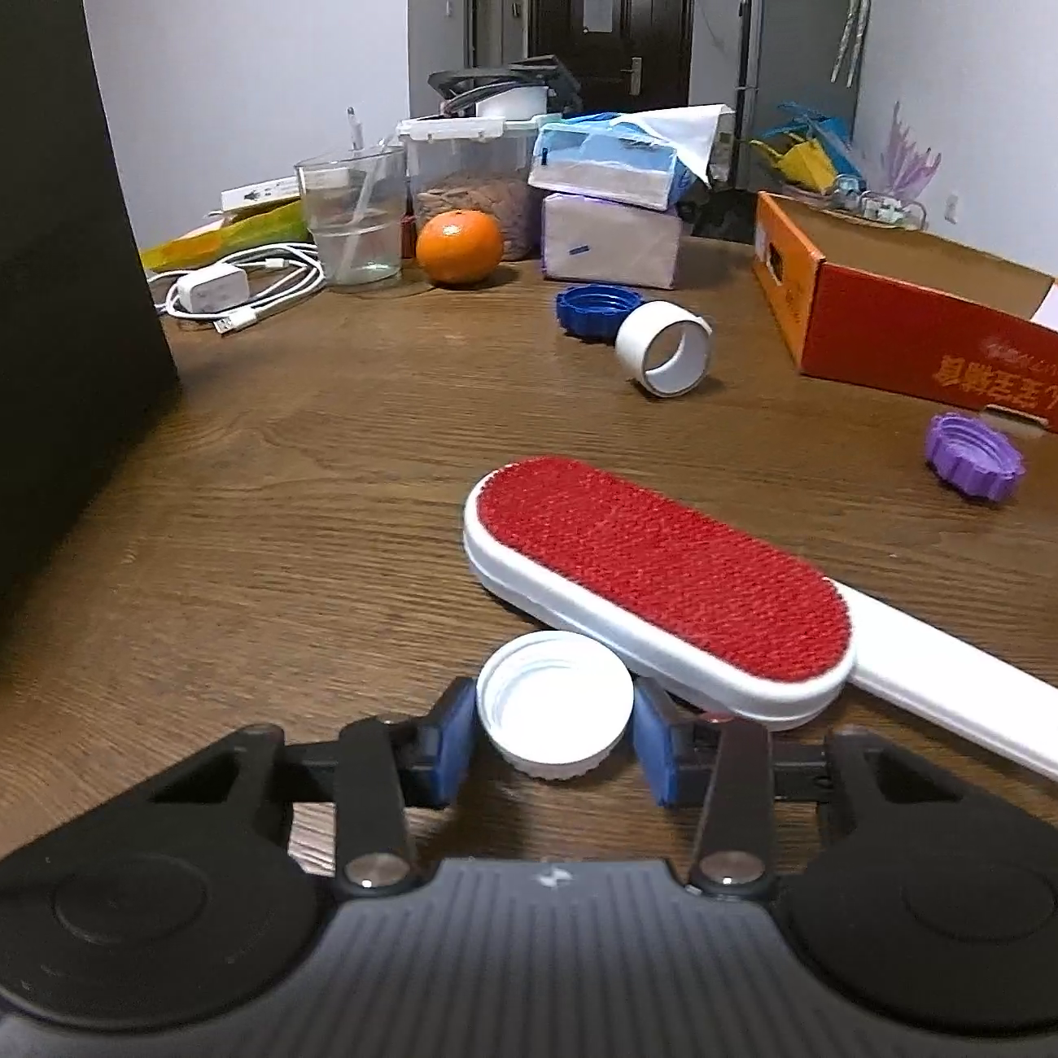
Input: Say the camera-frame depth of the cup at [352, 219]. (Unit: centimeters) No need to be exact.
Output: 38
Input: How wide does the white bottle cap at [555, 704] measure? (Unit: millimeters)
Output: 40
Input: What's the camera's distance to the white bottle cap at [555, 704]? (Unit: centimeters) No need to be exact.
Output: 16
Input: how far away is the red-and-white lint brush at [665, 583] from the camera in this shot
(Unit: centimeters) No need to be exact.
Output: 17
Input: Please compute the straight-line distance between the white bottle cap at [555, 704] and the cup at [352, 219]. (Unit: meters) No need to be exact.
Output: 0.39
